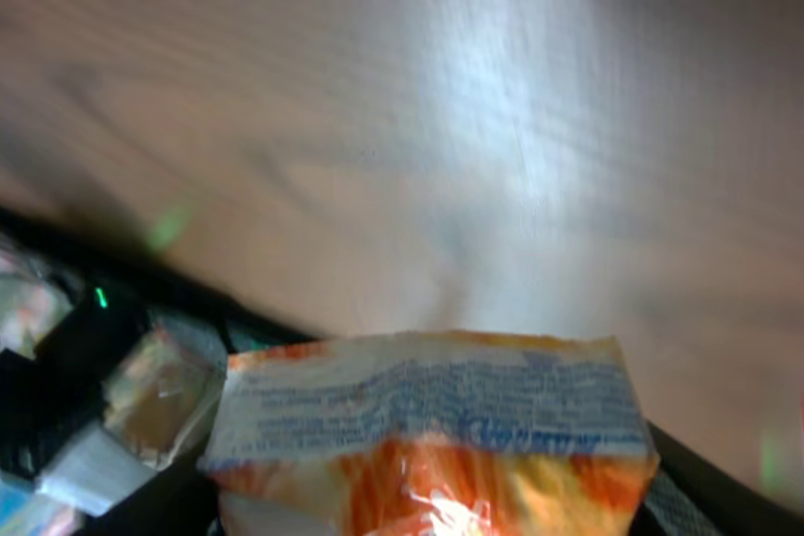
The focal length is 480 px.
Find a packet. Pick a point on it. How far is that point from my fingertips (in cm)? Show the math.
Where the fingertips would meet: pixel (413, 443), depth ≈ 9.5 cm
Packet: pixel (475, 451), depth ≈ 6.5 cm
Forward = object depth - fingertip depth = 6.5 - 9.5 = -3.0 cm
Right of the fingertips ≈ 0.9 cm
Down from the fingertips ≈ -1.0 cm
Total distance = √(forward² + right² + down²) = √((-3.0)² + 0.9² + (-1.0)²) = 3.3 cm
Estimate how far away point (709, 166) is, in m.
0.152
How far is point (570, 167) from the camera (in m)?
0.172
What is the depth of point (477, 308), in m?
0.258
